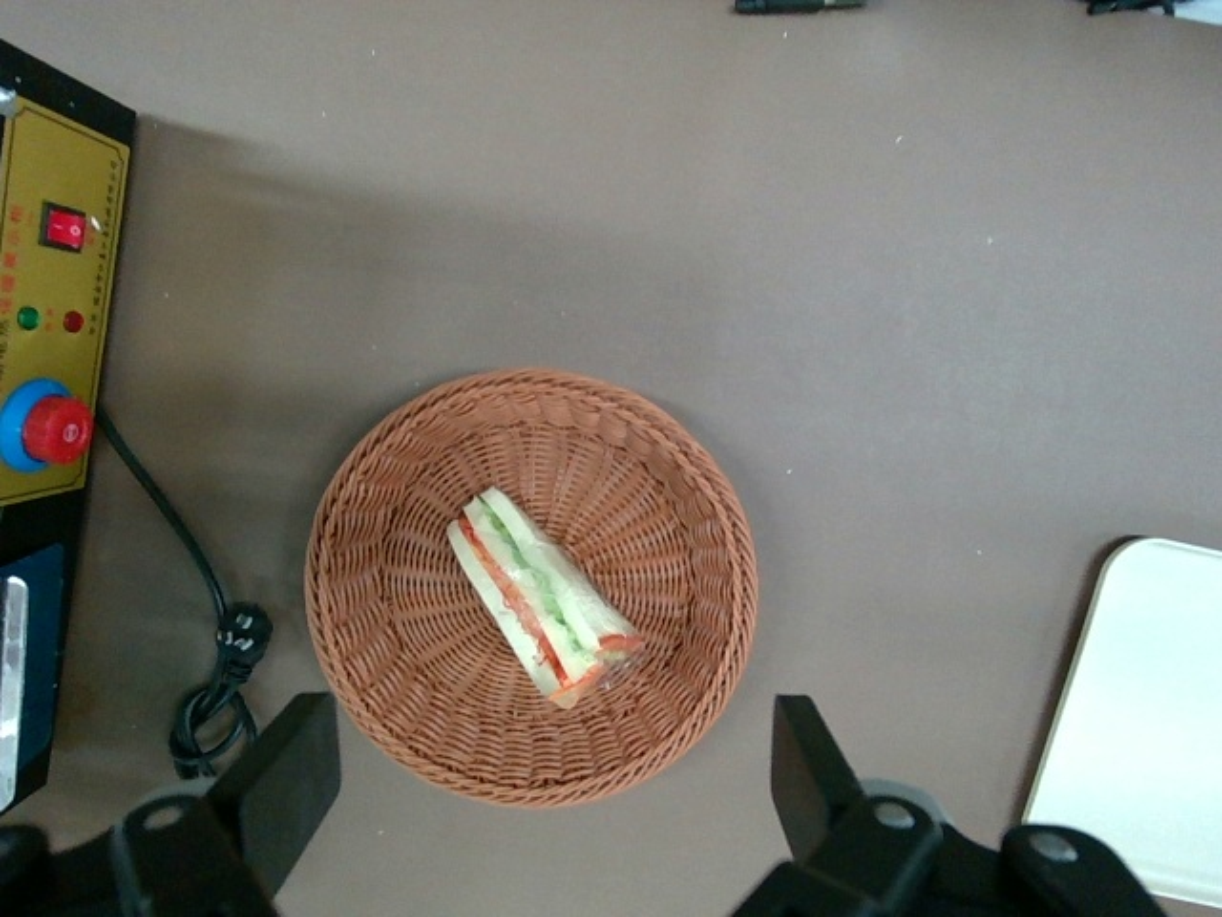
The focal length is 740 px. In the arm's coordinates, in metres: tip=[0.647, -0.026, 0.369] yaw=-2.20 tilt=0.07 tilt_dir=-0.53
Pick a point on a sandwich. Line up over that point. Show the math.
Sandwich: pixel (541, 598)
Spot straight below the gripper: (599, 495)
Error right in the picture ~ -0.033 m
Error up in the picture ~ -0.050 m
Picture right, in the arm's axes = (cos(yaw), sin(yaw)) = (cos(-2.20), sin(-2.20)) = (-0.589, -0.808)
Picture up, in the arm's axes = (-sin(yaw), cos(yaw)) = (0.808, -0.589)
Move = error right * picture right + error up * picture up = -0.033 * (-0.589, -0.808) + (-0.050) * (0.808, -0.589) = (-0.021, 0.056) m
Target = tip + move = (0.647, -0.026) + (-0.021, 0.056) = (0.626, 0.030) m
Length of the move = sqrt((-0.021)**2 + 0.056**2) = 0.060 m
Lined up before moving (within 0.02 m)? 0.060 >= 0.02, so no
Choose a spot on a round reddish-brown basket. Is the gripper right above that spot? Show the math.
Round reddish-brown basket: pixel (382, 574)
Spot straight below the gripper: (599, 495)
Error right in the picture ~ -0.153 m
Error up in the picture ~ -0.056 m
Picture right, in the arm's axes = (cos(yaw), sin(yaw)) = (cos(-2.20), sin(-2.20)) = (-0.589, -0.808)
Picture up, in the arm's axes = (-sin(yaw), cos(yaw)) = (0.808, -0.589)
Move = error right * picture right + error up * picture up = -0.153 * (-0.589, -0.808) + (-0.056) * (0.808, -0.589) = (0.045, 0.157) m
Target = tip + move = (0.647, -0.026) + (0.045, 0.157) = (0.692, 0.131) m
Length of the move = sqrt(0.045**2 + 0.157**2) = 0.163 m
Lined up (within 0.02 m)? 0.163 >= 0.02, so no
